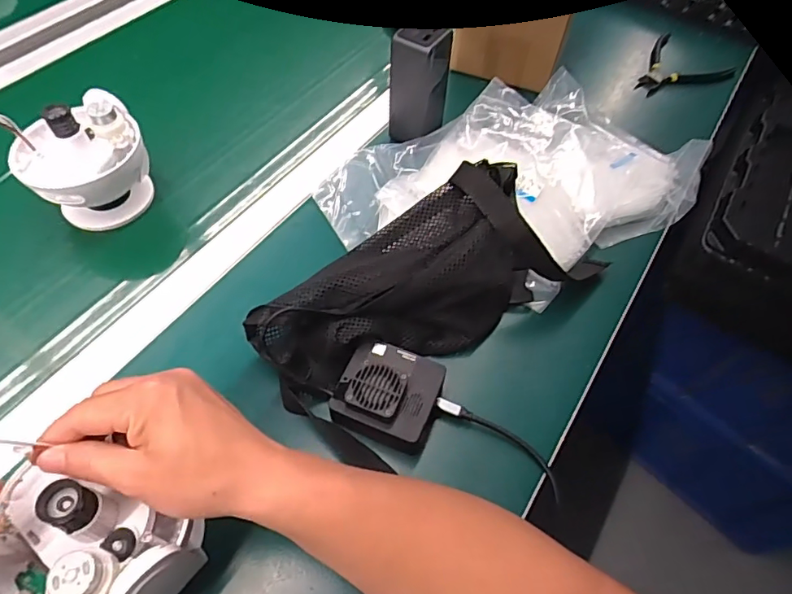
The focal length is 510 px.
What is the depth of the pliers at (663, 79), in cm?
69.7
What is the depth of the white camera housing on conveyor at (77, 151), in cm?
52.4
